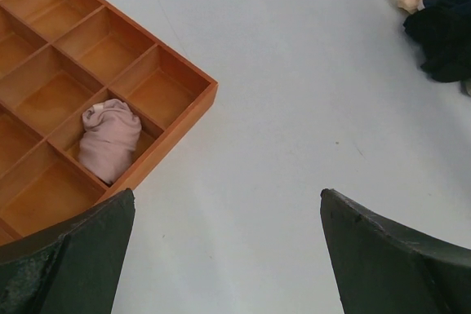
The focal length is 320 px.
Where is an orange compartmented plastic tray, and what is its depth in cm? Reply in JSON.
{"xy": [51, 50], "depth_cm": 36.3}
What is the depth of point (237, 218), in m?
0.369
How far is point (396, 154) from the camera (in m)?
0.447
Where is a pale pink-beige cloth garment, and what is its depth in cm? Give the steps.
Location: (113, 128)
Opposite edges: (85, 133), (135, 147)
Size in the image = sqrt((135 - 85)^2 + (147 - 133)^2) = 52 px
True size ≈ 5.4 cm
Depth = focal length * true size / size in the image = 320 * 5.4 / 52 = 33.2 cm
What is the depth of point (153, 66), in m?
0.406
